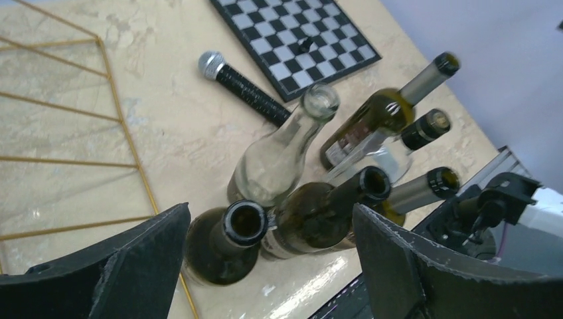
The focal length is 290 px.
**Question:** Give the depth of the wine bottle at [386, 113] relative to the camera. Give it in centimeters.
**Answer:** 39.2 cm.

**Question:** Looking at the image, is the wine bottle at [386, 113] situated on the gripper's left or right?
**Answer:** Right.

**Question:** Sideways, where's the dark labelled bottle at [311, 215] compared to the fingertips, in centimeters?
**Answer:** 3.4 cm to the right.

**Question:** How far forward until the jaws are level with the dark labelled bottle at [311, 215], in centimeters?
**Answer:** 7.3 cm.

